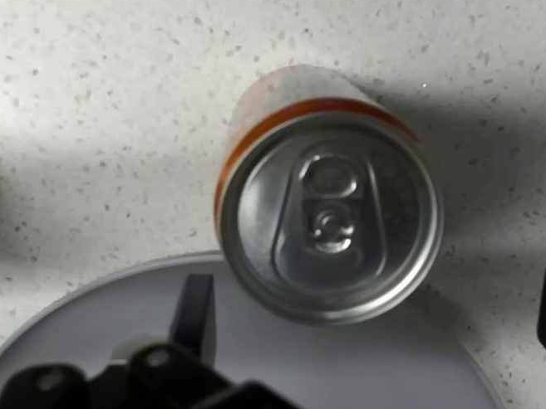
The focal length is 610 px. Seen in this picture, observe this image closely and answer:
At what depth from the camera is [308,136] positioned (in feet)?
0.468

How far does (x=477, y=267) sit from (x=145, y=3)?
175 mm

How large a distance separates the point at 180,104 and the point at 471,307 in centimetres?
15.4

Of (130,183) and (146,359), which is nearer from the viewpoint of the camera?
(146,359)

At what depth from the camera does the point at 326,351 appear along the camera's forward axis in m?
0.273

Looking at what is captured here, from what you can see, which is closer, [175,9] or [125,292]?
[175,9]

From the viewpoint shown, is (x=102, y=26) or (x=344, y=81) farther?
(x=102, y=26)

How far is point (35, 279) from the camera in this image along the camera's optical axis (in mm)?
261

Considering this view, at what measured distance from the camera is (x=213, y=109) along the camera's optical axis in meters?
0.243

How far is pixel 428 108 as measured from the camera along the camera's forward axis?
9.64 inches

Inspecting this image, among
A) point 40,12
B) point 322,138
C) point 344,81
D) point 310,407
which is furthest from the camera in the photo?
point 310,407

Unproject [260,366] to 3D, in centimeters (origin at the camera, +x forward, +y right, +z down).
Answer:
(27.5, -0.6, 7.4)

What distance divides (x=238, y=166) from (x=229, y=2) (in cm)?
11.2

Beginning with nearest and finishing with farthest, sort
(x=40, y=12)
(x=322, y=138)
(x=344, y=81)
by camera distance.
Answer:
1. (x=322, y=138)
2. (x=344, y=81)
3. (x=40, y=12)

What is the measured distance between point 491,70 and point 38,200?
189 mm

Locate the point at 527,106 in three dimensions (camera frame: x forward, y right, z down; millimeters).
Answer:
(246, 101, -39)

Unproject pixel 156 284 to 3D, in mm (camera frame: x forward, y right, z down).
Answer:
(253, -49, 33)

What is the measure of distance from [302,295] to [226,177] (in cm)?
3.6

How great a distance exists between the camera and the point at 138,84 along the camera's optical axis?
0.783ft

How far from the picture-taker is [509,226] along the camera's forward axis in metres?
0.261

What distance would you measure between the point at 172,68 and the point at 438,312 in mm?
155

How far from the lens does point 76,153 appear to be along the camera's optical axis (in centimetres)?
24.6

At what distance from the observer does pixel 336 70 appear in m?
0.239
